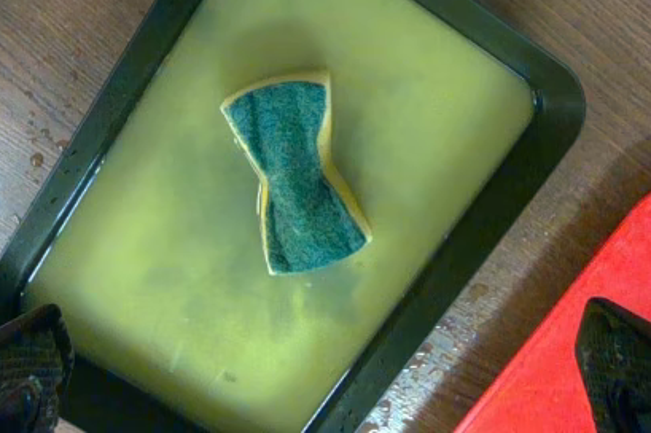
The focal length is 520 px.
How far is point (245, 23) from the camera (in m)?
0.258
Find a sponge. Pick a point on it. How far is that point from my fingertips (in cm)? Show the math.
Where the fingertips would meet: pixel (323, 330), depth ~ 9.5 cm
Sponge: pixel (314, 226), depth ~ 24.6 cm
Forward = object depth - fingertip depth = 24.6 - 9.5 = 15.1 cm
Right of the fingertips ~ -0.6 cm
Down from the fingertips ~ 0.4 cm
Distance = sqrt(forward**2 + right**2 + down**2) = sqrt(15.1**2 + (-0.6)**2 + 0.4**2) = 15.1 cm
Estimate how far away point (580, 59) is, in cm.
26.8
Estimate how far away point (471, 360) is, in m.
0.290
